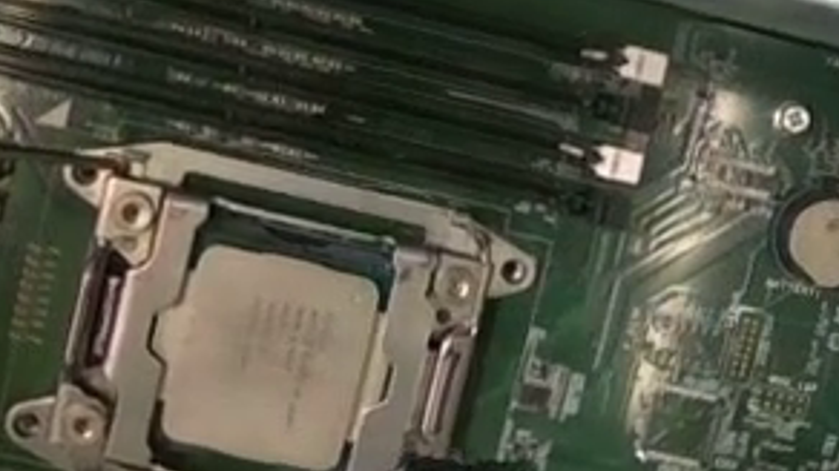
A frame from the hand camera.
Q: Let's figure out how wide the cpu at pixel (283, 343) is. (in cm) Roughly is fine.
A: 4 cm
